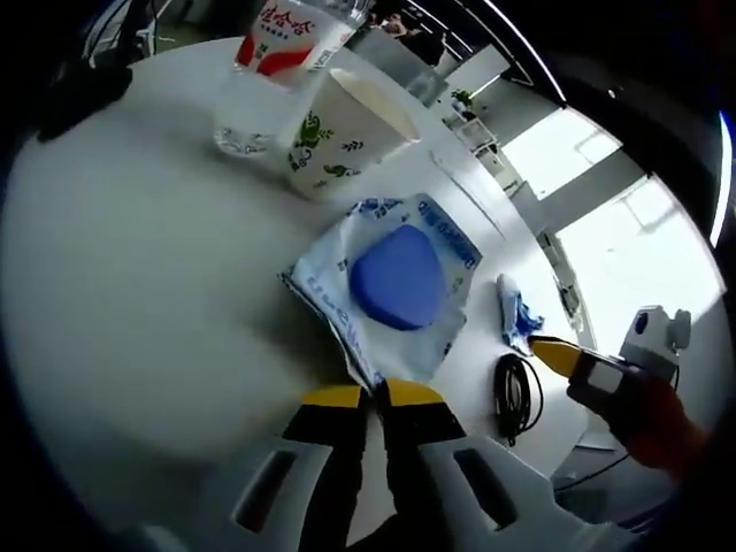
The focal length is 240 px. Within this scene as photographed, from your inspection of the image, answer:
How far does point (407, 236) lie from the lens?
192mm

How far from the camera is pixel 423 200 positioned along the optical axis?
0.226m

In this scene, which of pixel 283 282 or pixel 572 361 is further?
pixel 572 361

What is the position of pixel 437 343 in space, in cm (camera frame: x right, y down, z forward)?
(4.4, 4.9, 16.4)

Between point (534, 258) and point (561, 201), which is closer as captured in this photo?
point (534, 258)

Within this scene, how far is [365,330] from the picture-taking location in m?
0.136

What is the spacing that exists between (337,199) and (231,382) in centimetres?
14.7

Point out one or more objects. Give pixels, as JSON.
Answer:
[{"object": "clear packet", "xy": [384, 286]}, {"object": "red-and-white carton", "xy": [280, 40]}, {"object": "white counter", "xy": [138, 286]}]

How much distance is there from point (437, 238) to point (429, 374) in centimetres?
12.4

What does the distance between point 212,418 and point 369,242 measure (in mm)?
145

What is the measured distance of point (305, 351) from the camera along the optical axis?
116mm

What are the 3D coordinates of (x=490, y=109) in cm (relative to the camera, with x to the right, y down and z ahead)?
(275.9, -392.7, 435.6)

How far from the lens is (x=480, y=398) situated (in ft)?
0.633

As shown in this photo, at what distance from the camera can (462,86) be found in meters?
4.199

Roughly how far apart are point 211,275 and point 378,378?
0.100 meters

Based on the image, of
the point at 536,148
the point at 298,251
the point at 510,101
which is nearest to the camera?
the point at 298,251

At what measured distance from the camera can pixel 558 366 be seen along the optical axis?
15.6 centimetres

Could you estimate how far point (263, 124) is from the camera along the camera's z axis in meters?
0.120
